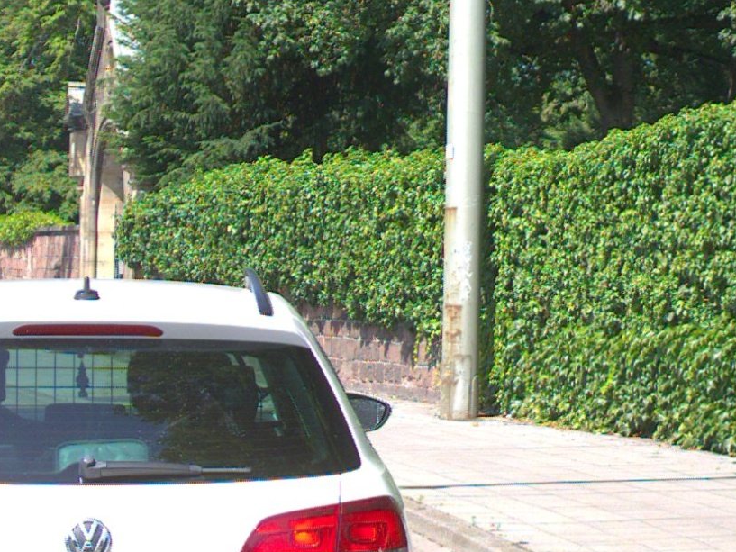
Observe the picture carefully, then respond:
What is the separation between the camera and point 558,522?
1526cm

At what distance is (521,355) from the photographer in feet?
88.0

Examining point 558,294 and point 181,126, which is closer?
point 558,294

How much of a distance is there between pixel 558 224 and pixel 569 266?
0.57 meters

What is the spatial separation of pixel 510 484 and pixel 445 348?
12911 millimetres

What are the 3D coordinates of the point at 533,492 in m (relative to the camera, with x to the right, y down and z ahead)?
(0.96, 1.24, 17.87)

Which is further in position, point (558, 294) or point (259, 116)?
point (259, 116)

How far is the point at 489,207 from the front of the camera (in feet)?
89.1

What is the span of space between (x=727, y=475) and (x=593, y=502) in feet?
7.13

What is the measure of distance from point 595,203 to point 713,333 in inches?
105

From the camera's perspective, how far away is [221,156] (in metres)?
41.5

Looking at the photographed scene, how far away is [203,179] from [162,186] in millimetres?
3339

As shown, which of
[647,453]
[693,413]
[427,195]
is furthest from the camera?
[427,195]

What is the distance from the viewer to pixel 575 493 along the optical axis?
58.3 feet

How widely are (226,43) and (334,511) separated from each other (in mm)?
34325

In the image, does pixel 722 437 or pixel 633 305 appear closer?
pixel 722 437

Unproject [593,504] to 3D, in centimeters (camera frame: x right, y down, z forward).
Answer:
(121, 121, 1653)

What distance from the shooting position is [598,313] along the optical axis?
24.9 m

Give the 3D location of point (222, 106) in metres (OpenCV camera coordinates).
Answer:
(-1.98, -2.29, 42.02)

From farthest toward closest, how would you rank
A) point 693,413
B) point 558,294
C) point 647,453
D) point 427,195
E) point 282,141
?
1. point 282,141
2. point 427,195
3. point 558,294
4. point 693,413
5. point 647,453

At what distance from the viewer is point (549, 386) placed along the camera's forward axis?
2681 centimetres

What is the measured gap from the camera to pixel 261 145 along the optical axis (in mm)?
41650

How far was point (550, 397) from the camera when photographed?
26.7 meters
